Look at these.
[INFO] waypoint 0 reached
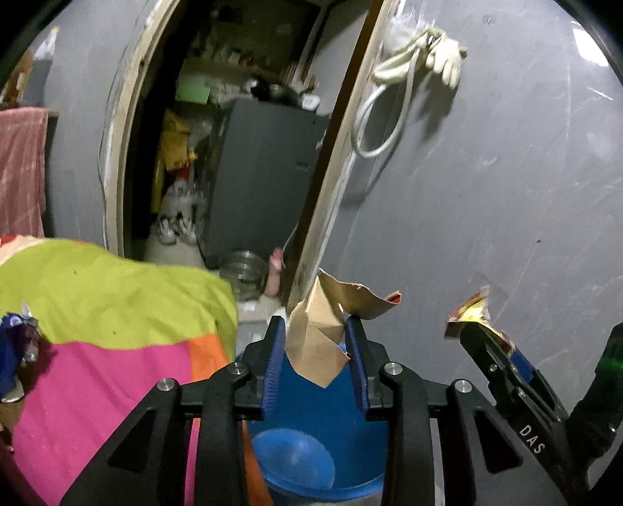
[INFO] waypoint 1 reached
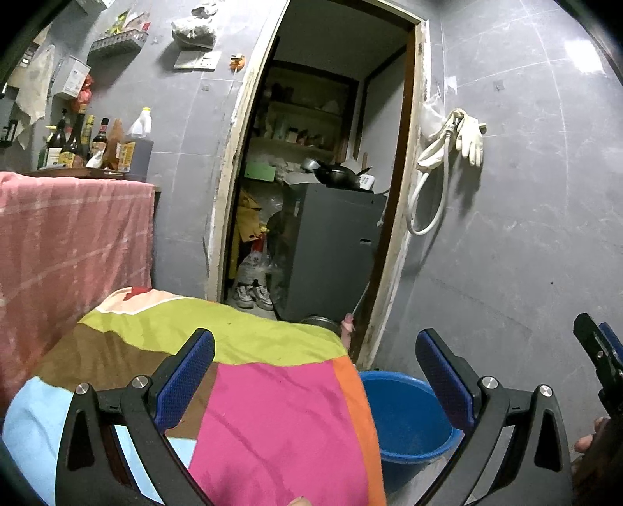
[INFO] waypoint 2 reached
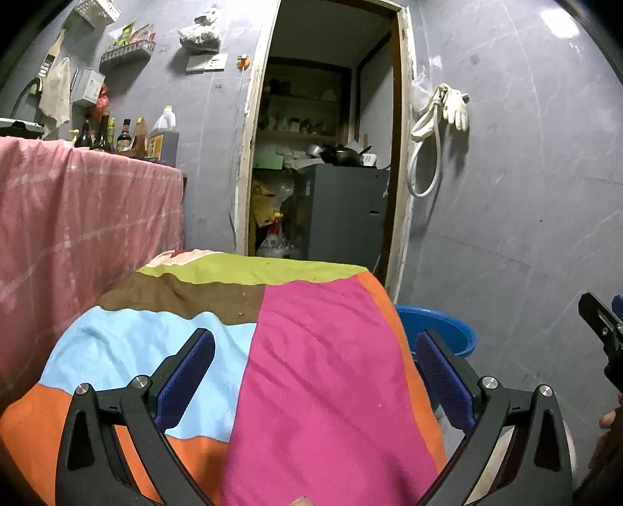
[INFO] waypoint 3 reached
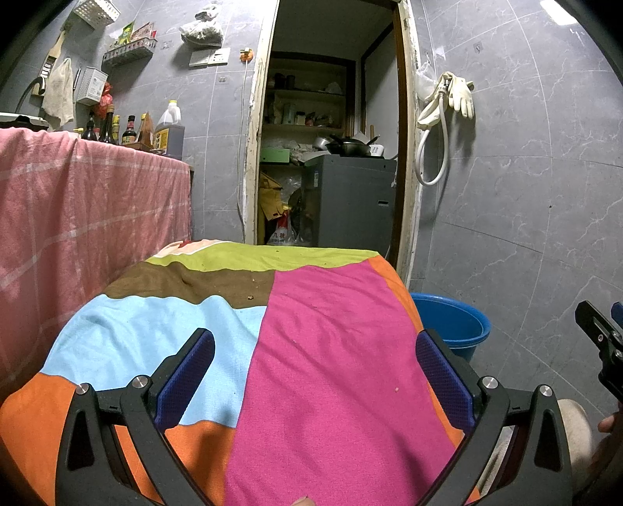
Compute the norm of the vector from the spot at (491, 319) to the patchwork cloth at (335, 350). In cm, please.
77.2
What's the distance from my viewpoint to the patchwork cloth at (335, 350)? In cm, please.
20.9
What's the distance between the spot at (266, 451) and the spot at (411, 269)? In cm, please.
110.4
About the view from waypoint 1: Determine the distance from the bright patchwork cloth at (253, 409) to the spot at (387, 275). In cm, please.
85.9
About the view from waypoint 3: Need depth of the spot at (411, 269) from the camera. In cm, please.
108.2
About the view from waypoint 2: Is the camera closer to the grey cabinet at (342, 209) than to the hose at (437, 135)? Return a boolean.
False
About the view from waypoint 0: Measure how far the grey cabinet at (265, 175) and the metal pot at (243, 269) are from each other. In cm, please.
43.1
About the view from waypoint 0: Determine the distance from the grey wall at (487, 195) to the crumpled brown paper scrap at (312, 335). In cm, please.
56.4
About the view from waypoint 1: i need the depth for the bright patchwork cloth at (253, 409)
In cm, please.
23.2
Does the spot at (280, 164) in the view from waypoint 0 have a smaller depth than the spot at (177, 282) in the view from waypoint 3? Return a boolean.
False
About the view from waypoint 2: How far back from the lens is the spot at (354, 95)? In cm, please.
182.3
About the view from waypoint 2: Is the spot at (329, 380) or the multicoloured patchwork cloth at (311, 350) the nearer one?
spot at (329, 380)
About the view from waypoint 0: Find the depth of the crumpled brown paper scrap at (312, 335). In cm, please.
10.9
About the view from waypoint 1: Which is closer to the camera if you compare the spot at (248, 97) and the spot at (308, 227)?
spot at (248, 97)
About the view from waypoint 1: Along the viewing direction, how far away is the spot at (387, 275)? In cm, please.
98.9
